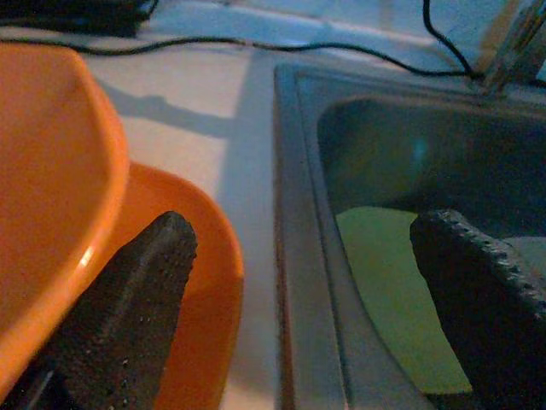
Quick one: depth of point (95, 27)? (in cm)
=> about 32.8 cm
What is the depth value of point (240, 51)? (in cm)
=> about 36.2 cm
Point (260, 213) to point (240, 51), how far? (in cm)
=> about 24.8 cm
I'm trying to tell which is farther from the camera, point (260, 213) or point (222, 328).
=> point (260, 213)
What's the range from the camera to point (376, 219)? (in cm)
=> about 40.5 cm
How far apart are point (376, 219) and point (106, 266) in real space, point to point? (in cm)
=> about 36.7 cm
